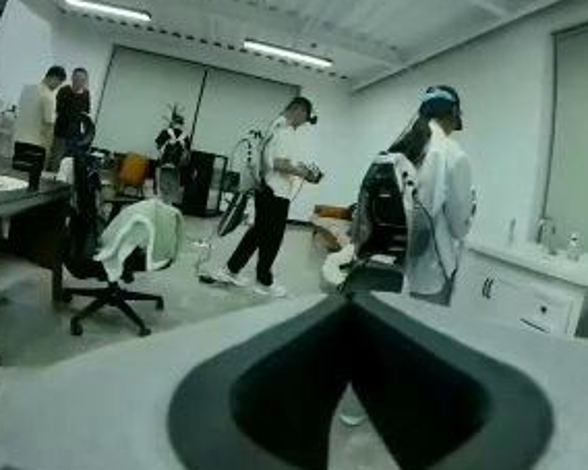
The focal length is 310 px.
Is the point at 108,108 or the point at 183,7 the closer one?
the point at 183,7

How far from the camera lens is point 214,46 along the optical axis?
424.7 cm

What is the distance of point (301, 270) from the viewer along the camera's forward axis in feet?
11.640

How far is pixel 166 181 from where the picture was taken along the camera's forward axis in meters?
4.467

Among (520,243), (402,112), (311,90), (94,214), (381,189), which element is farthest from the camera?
(311,90)

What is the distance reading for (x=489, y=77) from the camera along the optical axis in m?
2.270

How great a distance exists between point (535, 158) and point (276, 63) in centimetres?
391.6

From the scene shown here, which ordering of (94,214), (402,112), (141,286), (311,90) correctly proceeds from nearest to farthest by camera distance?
(94,214) < (141,286) < (402,112) < (311,90)

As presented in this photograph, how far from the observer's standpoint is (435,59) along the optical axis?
3.007m

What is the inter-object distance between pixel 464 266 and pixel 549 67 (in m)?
1.751

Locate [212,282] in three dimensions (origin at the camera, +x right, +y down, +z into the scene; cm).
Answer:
(-70.7, 42.4, 283.5)

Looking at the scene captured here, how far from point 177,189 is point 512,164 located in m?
4.302

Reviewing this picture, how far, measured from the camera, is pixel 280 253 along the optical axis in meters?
4.071

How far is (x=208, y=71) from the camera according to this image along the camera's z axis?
443.6cm

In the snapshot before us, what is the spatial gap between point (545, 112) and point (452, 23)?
148.7cm

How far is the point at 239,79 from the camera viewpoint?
449.6 cm

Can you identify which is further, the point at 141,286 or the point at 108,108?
the point at 108,108

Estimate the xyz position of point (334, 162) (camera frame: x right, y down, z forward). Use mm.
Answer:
(649, -1174, 5041)

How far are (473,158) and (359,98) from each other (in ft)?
9.723

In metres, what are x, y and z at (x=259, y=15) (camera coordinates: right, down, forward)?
(-0.492, -2.487, 3.070)

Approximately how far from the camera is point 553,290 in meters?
1.383

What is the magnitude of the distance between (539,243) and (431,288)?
155.3 cm

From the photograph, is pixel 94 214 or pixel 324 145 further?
pixel 324 145
